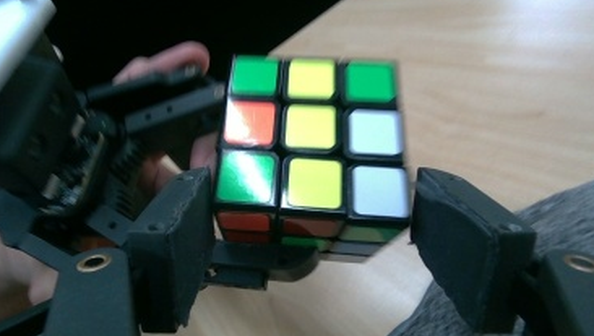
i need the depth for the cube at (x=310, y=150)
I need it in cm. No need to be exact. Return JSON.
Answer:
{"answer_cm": 10}
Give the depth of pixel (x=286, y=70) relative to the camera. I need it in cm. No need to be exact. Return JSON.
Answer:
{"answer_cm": 13}
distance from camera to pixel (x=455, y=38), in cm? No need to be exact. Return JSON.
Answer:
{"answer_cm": 37}
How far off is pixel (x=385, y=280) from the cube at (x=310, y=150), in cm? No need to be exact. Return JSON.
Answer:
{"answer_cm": 14}
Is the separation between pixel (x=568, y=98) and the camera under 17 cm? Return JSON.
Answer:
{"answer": false}
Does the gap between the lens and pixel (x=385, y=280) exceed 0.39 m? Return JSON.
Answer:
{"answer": false}
